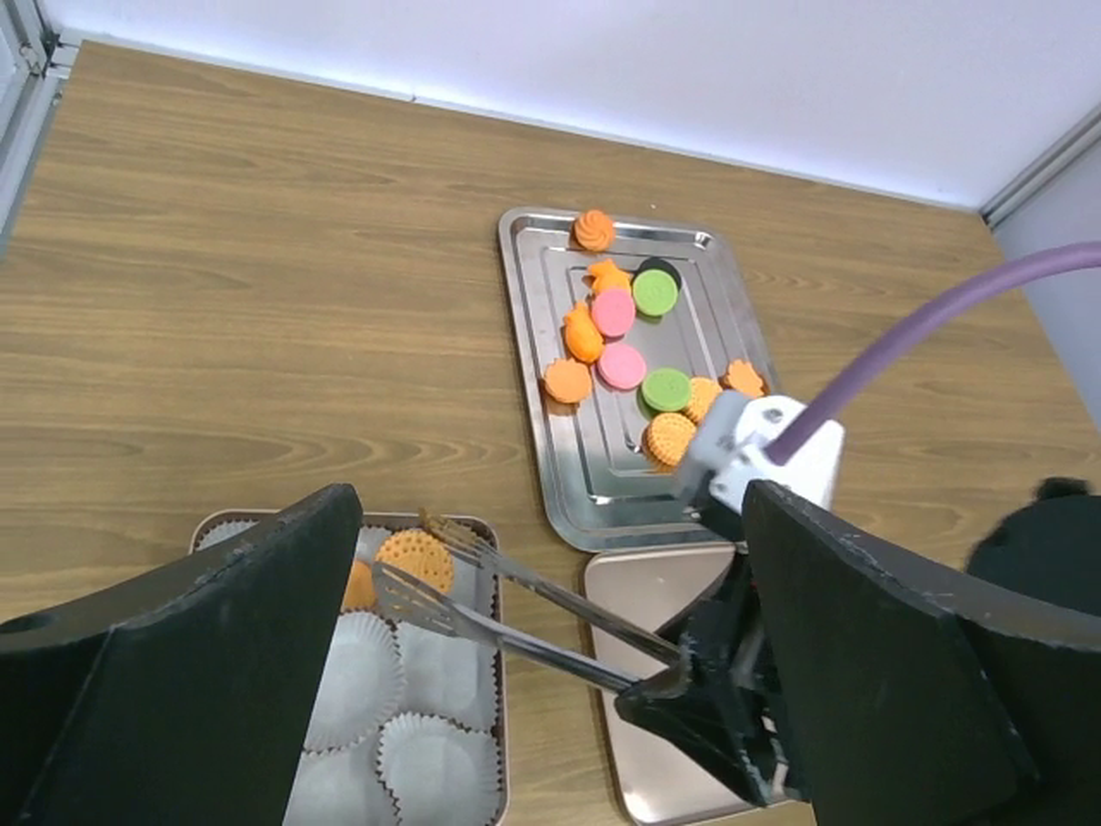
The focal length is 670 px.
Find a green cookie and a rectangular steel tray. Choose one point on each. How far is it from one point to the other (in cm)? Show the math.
Green cookie: at (666, 388), depth ≈ 58.7 cm
Rectangular steel tray: at (606, 498), depth ≈ 53.0 cm
Offset in the image plane ≈ 10.6 cm
Depth offset = 58.7 − 53.0 = 5.7 cm
Straight-line distance = √(offset in the image plane² + depth offset²) = √(10.6² + 5.7²) = 12.0 cm
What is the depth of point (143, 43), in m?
0.61
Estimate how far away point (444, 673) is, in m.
0.41
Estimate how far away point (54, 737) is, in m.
0.06
